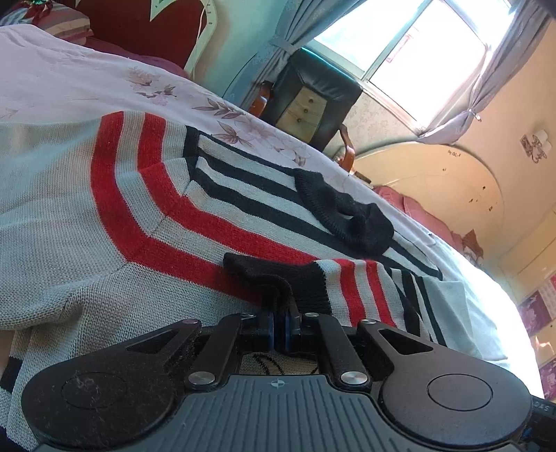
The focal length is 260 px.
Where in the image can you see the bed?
(69, 83)

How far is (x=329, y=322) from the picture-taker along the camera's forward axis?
0.10 metres

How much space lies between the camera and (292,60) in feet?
3.69

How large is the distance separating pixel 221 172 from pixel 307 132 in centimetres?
129.6

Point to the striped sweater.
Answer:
[69,216]

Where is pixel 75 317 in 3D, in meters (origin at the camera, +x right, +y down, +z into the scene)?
(-0.083, 0.032, 0.079)

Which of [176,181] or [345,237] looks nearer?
[176,181]

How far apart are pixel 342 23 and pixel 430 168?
1126mm

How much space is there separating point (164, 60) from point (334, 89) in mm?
976

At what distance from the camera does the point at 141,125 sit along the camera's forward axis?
176 mm

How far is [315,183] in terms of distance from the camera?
28.3 centimetres

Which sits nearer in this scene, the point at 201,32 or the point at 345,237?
the point at 345,237

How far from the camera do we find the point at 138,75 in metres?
0.26

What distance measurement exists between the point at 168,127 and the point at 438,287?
1.154ft

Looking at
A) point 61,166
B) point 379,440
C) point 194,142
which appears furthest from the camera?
point 194,142

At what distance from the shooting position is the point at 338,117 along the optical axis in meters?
1.32

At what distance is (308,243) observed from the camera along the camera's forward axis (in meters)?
0.22

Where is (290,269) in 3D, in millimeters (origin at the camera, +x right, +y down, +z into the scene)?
(8, 19, 166)

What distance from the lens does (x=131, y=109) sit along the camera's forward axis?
0.695 feet
